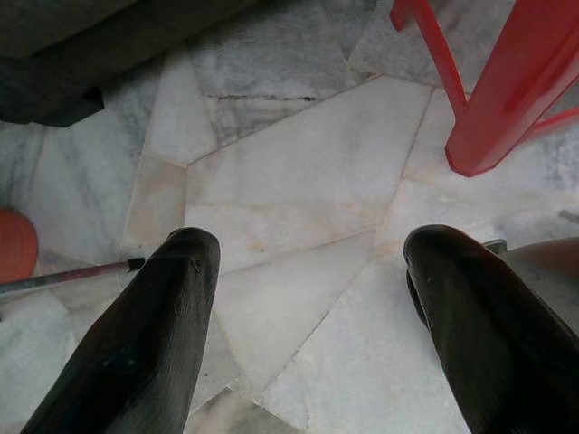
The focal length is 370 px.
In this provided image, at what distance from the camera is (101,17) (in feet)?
1.756

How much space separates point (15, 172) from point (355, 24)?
835 millimetres

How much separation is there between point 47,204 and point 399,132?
78.0cm

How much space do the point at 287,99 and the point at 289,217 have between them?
0.742ft

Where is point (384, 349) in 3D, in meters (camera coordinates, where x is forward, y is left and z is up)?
(0.611, -0.151, -0.221)

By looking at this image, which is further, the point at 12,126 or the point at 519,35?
the point at 12,126

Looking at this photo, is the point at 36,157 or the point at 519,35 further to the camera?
the point at 36,157

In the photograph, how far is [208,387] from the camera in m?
0.680

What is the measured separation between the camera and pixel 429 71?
0.647 metres

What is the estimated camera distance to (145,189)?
76.4 centimetres

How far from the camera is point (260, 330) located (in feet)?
2.190

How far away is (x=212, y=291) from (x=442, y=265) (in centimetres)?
5.7

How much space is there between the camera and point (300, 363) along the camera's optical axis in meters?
0.643

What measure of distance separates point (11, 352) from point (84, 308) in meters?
0.217

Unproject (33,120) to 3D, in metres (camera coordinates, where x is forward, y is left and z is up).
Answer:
(0.760, 0.543, 0.200)

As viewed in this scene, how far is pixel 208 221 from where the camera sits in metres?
0.717

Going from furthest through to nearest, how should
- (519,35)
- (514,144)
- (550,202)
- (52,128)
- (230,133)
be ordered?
(52,128) → (230,133) → (550,202) → (514,144) → (519,35)

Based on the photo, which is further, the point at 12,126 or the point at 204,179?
the point at 12,126

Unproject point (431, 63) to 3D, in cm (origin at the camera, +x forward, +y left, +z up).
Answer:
(64.2, -24.1, 26.8)

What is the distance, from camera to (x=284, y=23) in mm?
714

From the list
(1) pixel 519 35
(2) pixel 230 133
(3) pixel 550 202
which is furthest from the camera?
(2) pixel 230 133

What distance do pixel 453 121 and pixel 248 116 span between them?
372 mm

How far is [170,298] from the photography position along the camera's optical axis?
6.6 cm
